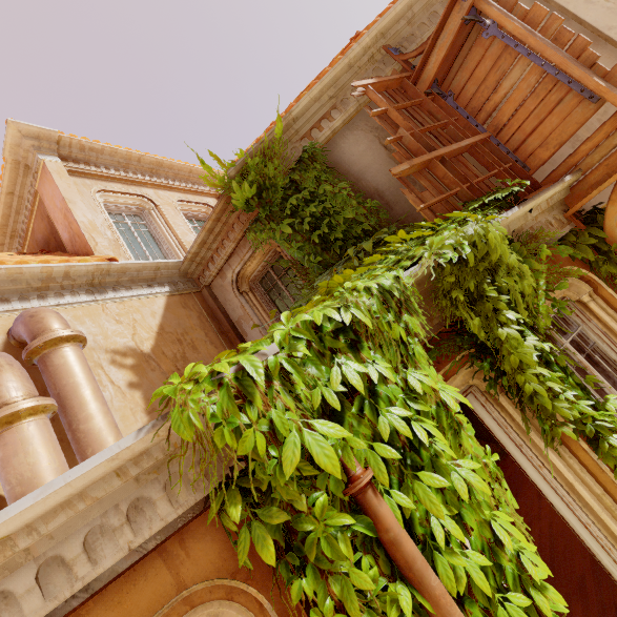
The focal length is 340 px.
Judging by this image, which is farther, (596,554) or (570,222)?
(570,222)

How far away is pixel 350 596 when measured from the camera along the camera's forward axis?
1848 millimetres

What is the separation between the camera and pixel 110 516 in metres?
2.02

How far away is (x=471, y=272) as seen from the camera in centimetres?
322

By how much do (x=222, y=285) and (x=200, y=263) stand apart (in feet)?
2.36

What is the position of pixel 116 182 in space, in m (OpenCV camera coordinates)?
(-5.07, -3.33, 8.61)

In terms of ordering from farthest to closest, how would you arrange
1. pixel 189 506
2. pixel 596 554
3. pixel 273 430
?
pixel 596 554, pixel 189 506, pixel 273 430

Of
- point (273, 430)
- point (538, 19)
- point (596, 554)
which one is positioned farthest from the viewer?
point (538, 19)

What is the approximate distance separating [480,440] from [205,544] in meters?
10.2

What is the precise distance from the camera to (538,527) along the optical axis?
6367 millimetres

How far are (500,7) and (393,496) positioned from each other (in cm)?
595

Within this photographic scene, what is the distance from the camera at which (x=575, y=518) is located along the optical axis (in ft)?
10.9

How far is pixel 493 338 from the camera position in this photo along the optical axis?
330cm

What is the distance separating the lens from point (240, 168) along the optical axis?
20.0 ft

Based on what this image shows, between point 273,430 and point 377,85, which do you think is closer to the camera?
point 273,430

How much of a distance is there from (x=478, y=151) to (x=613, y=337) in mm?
3056

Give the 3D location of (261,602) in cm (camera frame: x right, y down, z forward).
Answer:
(-30, 185, 217)

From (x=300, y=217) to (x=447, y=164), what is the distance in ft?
8.24

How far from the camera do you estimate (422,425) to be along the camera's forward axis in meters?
2.32

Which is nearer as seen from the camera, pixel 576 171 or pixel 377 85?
pixel 576 171

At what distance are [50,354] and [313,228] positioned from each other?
4.30m

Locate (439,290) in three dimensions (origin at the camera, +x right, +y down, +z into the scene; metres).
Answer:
(1.18, -0.17, 3.07)

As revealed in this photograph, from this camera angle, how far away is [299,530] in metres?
1.94
